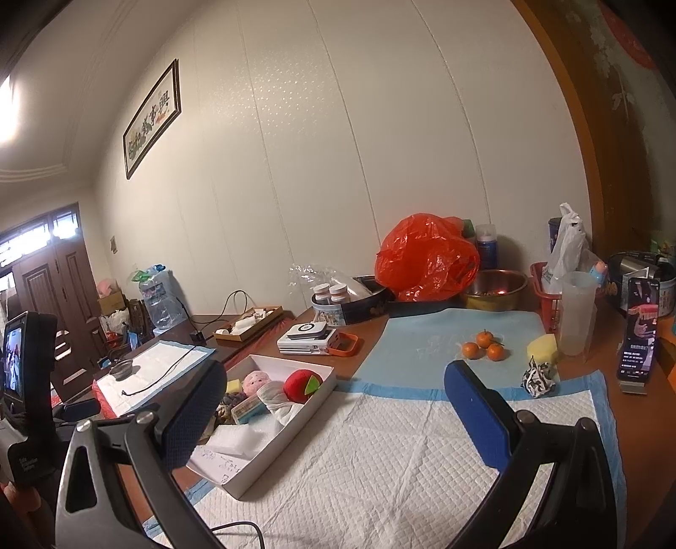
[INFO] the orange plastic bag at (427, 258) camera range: 62.2 centimeters
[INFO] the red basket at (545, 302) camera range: 39.7 centimeters
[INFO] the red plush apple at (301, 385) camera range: 41.8 centimeters
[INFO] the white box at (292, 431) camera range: 35.7 centimeters
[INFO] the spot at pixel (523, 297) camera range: 55.9 centimeters
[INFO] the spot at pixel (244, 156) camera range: 102.6 centimeters
